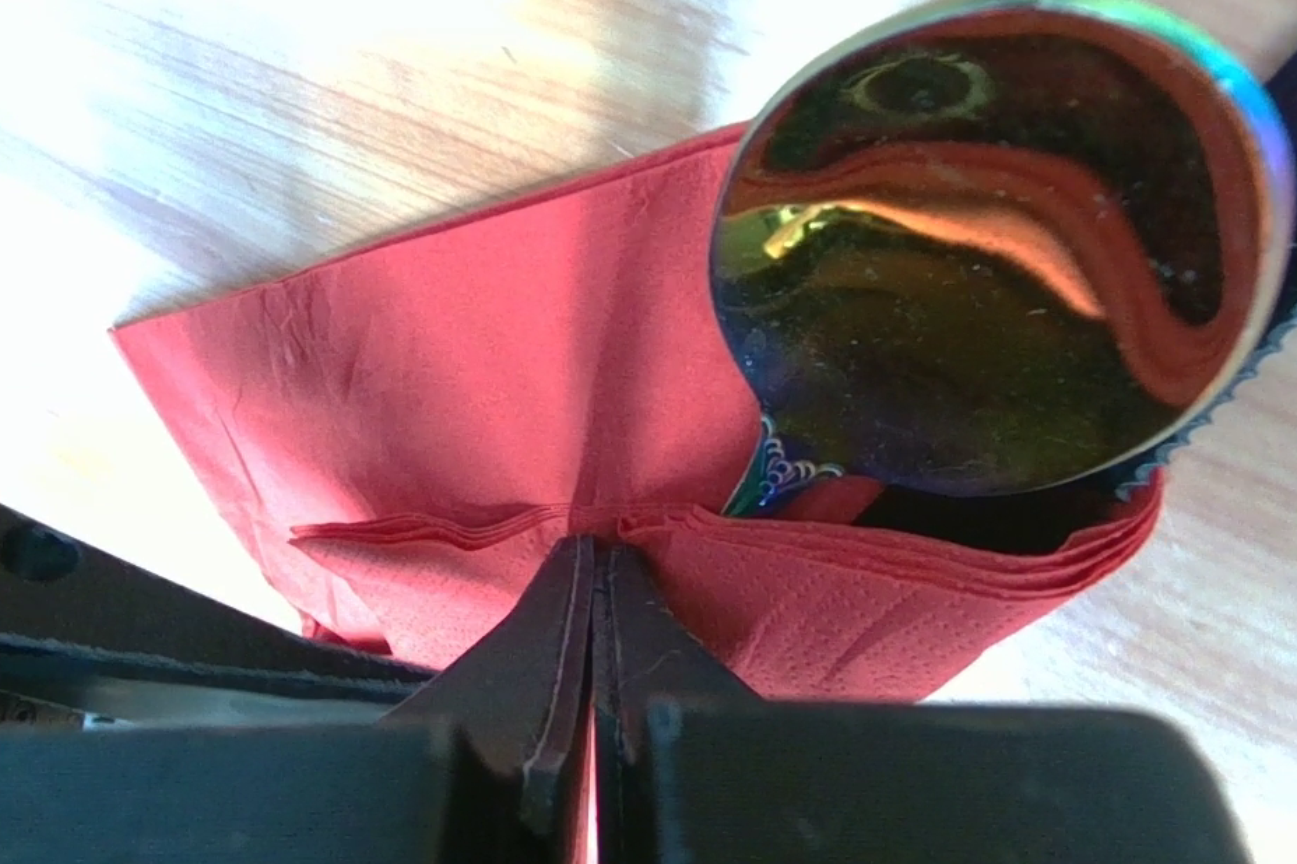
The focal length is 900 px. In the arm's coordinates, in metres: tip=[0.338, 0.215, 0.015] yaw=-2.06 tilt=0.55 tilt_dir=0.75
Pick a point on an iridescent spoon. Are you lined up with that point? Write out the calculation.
Iridescent spoon: at (1000, 243)
Going straight down, the gripper lands at: (602, 543)
Error right in the picture ≈ 0.047 m
Error up in the picture ≈ 0.071 m
Picture right, in the arm's axes = (cos(yaw), sin(yaw)) = (cos(-2.06), sin(-2.06)) = (-0.470, -0.883)
Picture up, in the arm's axes = (-sin(yaw), cos(yaw)) = (0.883, -0.470)
Move = error right · picture right + error up · picture up = 0.047 · (-0.470, -0.883) + 0.071 · (0.883, -0.470) = (0.041, -0.075) m
Target = tip + move = (0.338, 0.215) + (0.041, -0.075) = (0.379, 0.140) m
Length of the move = √(0.041² + (-0.075)²) = 0.085 m
Lined up (within 0.02 m)? 0.085 ≥ 0.02, so no
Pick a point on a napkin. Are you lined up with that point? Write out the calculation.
Napkin: at (466, 397)
Going straight down, the gripper lands at: (602, 543)
Error right in the picture ≈ -0.023 m
Error up in the picture ≈ 0.024 m
Picture right, in the arm's axes = (cos(yaw), sin(yaw)) = (cos(-2.06), sin(-2.06)) = (-0.470, -0.883)
Picture up, in the arm's axes = (-sin(yaw), cos(yaw)) = (0.883, -0.470)
Move = error right · picture right + error up · picture up = -0.023 · (-0.470, -0.883) + 0.024 · (0.883, -0.470) = (0.032, 0.009) m
Target = tip + move = (0.338, 0.215) + (0.032, 0.009) = (0.370, 0.224) m
Length of the move = √(0.032² + 0.009²) = 0.033 m
Lined up (within 0.02 m)? 0.033 ≥ 0.02, so no
